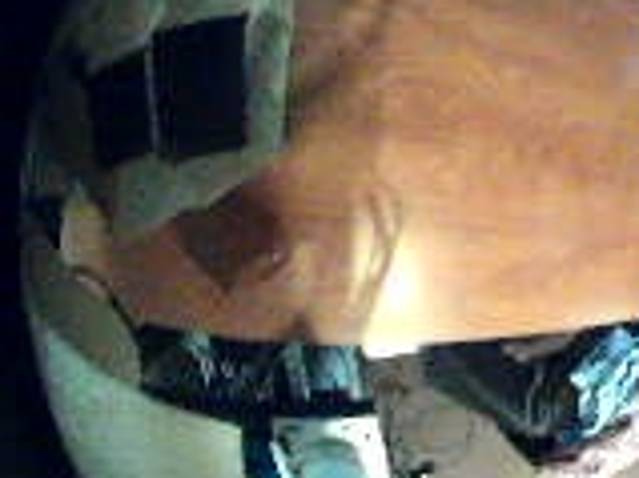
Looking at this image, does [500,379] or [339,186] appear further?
[500,379]

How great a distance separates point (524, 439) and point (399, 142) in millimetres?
701

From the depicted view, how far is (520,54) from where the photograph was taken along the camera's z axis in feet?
0.867

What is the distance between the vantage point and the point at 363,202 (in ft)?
0.984

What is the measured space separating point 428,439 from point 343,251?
1.125 metres

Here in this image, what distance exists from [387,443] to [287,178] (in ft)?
3.772

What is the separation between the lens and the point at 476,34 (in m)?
0.273

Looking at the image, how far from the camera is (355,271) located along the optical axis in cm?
30.4

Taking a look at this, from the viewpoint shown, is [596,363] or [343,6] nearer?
[343,6]

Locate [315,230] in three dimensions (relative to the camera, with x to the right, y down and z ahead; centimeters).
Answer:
(-0.3, -0.7, 30.8)

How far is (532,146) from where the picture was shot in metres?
0.266

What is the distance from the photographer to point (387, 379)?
1072mm

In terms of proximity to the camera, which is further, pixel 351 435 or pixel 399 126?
pixel 351 435

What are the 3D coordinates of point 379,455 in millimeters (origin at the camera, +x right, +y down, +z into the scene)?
(34, 265, 359)

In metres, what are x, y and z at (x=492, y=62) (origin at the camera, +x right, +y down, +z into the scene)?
(0.157, -0.198, 0.271)

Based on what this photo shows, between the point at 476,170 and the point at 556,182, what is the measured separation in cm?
10.1

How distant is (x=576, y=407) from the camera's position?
1.382 ft

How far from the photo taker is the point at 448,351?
786 mm

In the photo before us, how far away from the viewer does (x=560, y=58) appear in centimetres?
25.3

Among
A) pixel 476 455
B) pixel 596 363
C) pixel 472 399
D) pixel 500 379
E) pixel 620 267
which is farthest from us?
pixel 476 455

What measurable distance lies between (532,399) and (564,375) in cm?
9.1

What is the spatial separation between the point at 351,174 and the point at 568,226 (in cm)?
24.5

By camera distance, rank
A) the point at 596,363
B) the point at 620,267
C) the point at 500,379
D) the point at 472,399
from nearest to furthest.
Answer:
the point at 620,267, the point at 596,363, the point at 500,379, the point at 472,399
